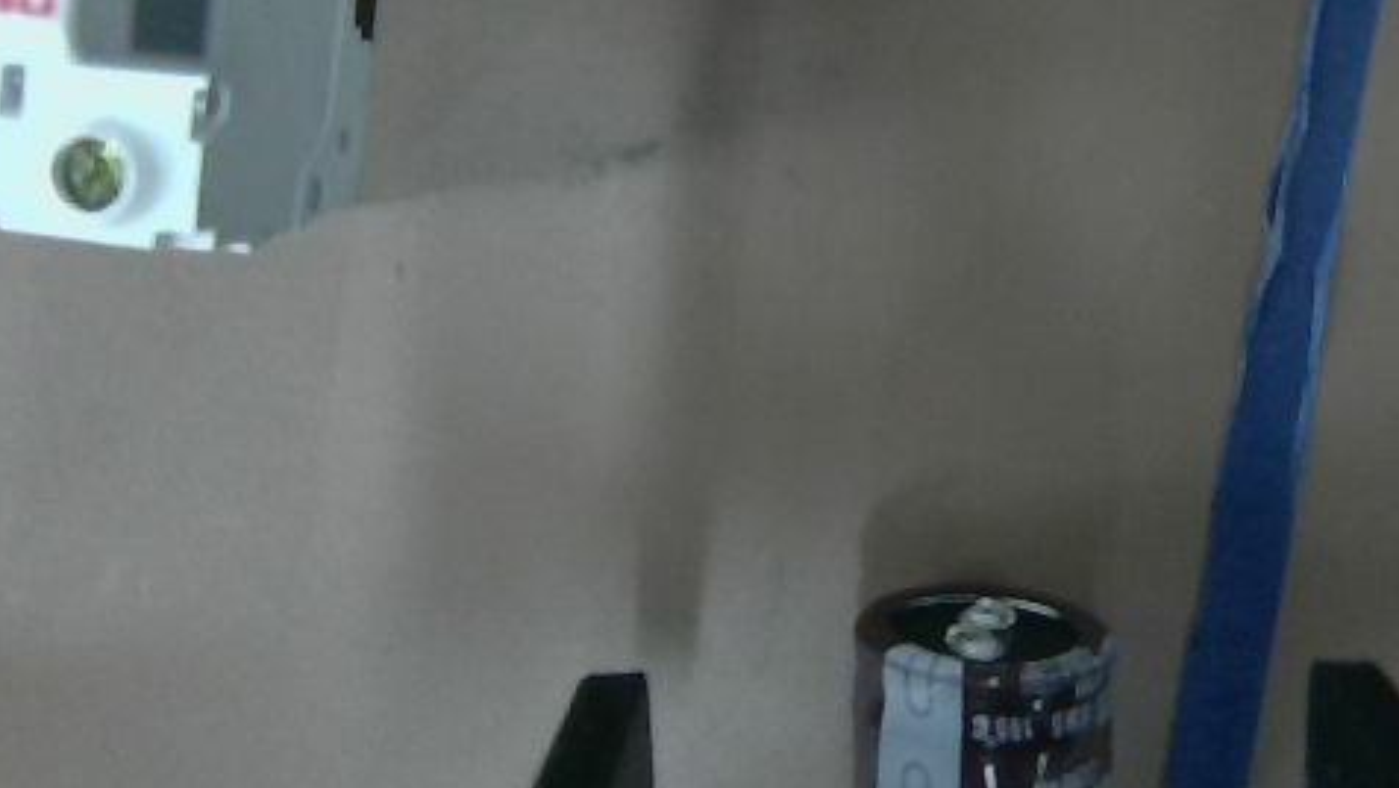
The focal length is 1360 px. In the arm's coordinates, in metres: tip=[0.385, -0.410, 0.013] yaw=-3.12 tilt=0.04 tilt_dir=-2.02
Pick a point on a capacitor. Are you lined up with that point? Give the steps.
Capacitor: at (986, 686)
Spot straight below the gripper: (971, 725)
Offset right in the picture ≈ 0.000 m
Offset up in the picture ≈ 0.011 m
Picture right, in the arm's axes = (cos(yaw), sin(yaw)) = (cos(-3.12), sin(-3.12)) = (-1.000, -0.022)
Picture up, in the arm's axes = (-sin(yaw), cos(yaw)) = (0.022, -1.000)
Move = offset right × picture right + offset up × picture up = 0.000 × (-1.000, -0.022) + 0.011 × (0.022, -1.000) = (0.000, -0.011) m
Goal = tip + move = (0.385, -0.410) + (0.000, -0.011) = (0.385, -0.421) m
Length of the move = √(0.000² + (-0.011)²) = 0.011 m
Lined up (within 0.02 m)? 0.011 < 0.02, so yes
